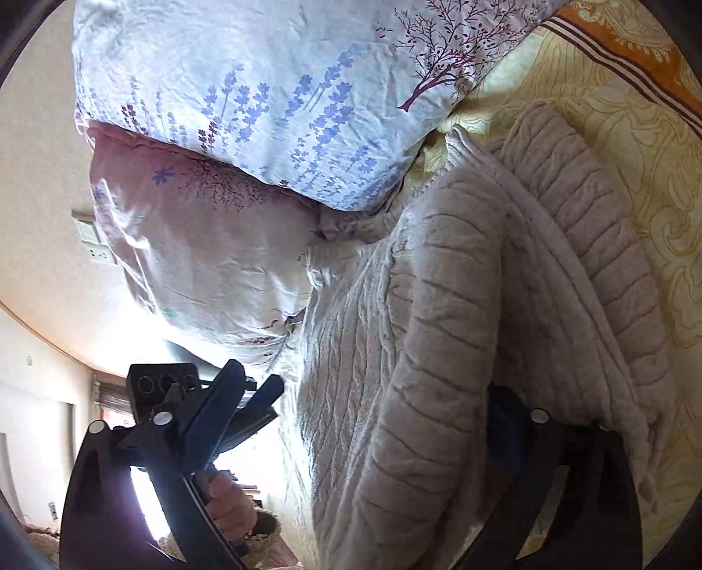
Check whether the distance from the camera to the pillows located at [263, 110] exceeds 0.3m. Answer yes or no.
Answer:
no
How far does the camera sit from pixel [333, 57] in metres? A rough figure will do.
Answer:
0.11m
From where this photo was taken, how far away is pixel [419, 92] in metres? A rough figure will do.
Answer:
0.13m
How far off is pixel [453, 93] from whoever took this picture in metres? A rough figure will do.
Answer:
0.13m
